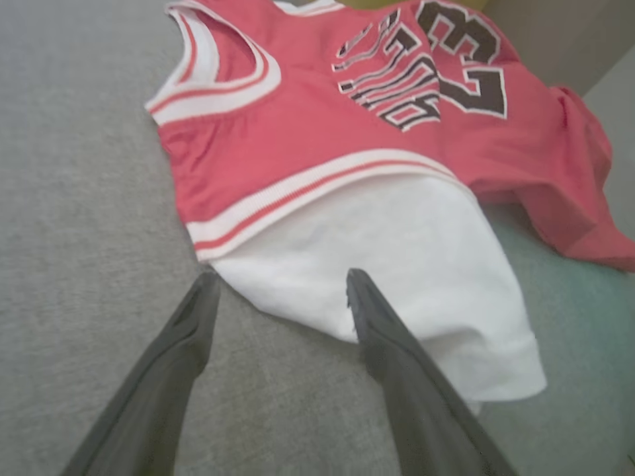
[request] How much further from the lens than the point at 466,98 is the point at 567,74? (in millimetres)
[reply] 433
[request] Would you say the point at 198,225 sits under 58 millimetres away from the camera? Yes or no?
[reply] No
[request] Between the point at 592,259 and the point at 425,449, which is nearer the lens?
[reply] point at 425,449
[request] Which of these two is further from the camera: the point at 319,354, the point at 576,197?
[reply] point at 576,197
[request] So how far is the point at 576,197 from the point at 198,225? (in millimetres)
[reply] 244
